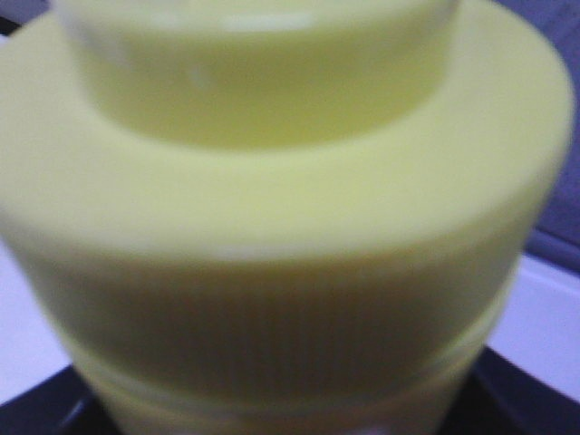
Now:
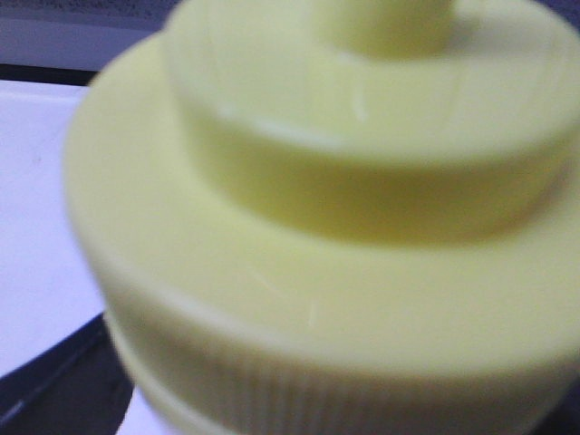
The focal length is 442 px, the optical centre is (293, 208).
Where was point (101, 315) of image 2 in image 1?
on the gripper
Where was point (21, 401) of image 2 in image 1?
on the gripper
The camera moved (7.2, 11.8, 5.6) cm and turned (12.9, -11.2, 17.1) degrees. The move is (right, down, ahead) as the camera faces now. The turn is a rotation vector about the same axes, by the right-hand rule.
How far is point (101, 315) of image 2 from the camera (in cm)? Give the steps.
In image 1: it moves with the camera, so can't triangulate
Estimated depth ≈ 8.1 cm
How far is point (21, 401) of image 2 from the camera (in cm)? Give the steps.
In image 1: it moves with the camera, so can't triangulate
Estimated depth ≈ 6.0 cm
